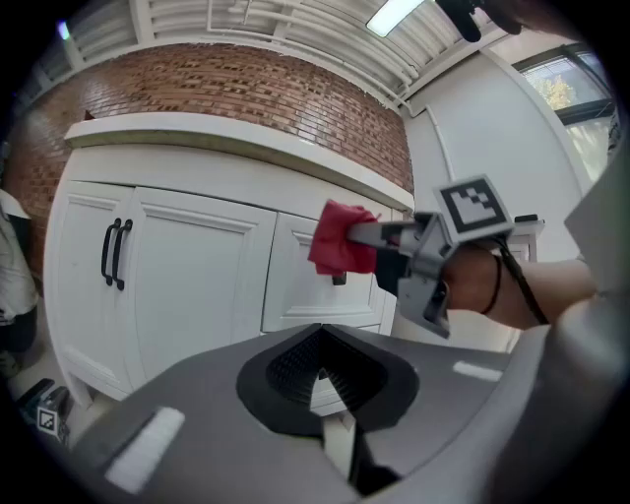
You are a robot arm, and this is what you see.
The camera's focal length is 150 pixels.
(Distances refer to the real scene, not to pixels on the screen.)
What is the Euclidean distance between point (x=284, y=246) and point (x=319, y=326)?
18.7 centimetres

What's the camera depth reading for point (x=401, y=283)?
15.3 centimetres

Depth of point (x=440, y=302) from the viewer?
12.3 centimetres

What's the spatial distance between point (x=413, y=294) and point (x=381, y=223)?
9.1 centimetres

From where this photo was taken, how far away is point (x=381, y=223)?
17.4 centimetres

